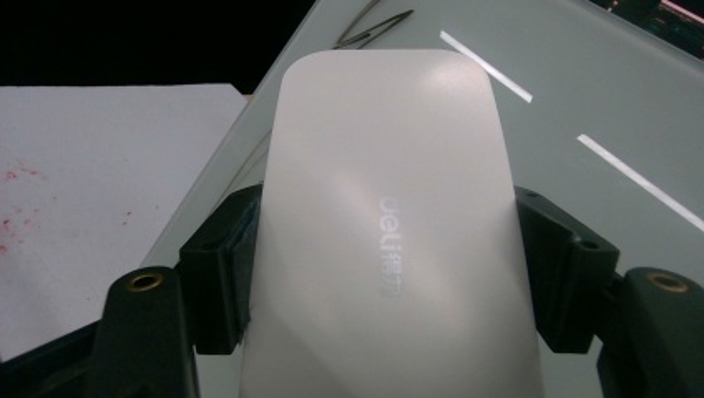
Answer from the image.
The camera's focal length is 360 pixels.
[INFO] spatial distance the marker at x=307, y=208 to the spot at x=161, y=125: Marker not found
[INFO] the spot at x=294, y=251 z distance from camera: 0.084 m
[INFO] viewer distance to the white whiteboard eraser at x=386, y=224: 0.086 m
